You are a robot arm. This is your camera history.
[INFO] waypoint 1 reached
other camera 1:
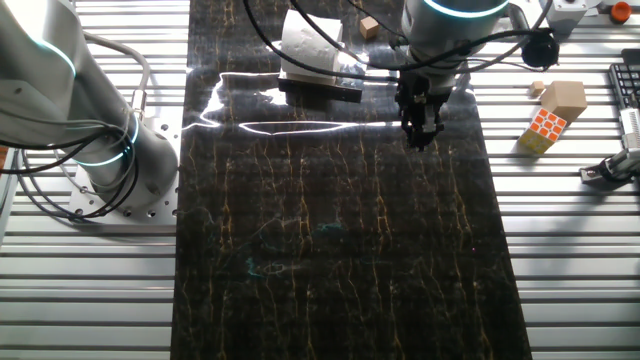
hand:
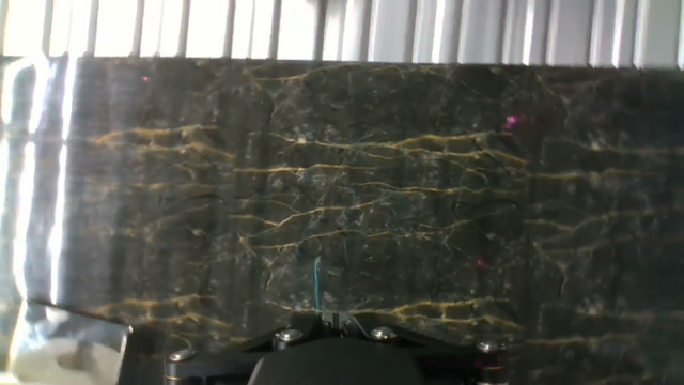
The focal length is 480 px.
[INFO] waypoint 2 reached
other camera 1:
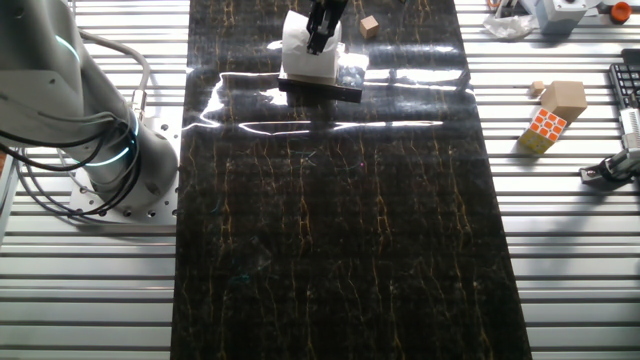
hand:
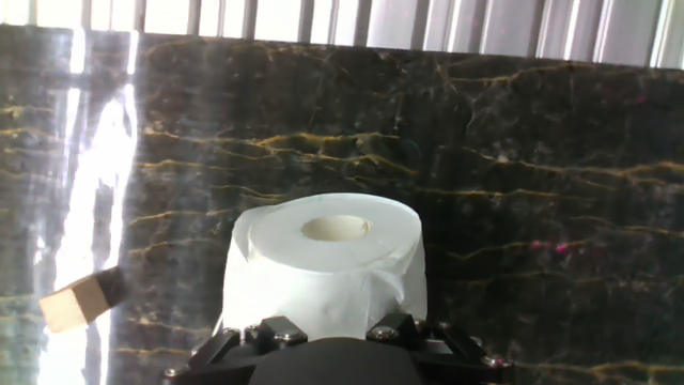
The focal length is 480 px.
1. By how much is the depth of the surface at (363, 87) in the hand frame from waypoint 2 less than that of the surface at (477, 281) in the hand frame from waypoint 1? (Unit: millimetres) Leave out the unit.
82
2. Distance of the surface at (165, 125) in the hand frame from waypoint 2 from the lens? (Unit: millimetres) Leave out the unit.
359
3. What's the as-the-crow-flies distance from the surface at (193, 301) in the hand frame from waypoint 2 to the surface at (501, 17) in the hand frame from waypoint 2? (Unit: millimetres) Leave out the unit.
310
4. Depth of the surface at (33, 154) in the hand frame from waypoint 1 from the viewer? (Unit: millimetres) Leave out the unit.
427
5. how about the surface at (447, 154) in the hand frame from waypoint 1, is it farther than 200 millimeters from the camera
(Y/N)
Y.
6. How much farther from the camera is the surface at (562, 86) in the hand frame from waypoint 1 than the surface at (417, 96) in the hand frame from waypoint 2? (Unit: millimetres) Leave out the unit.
85
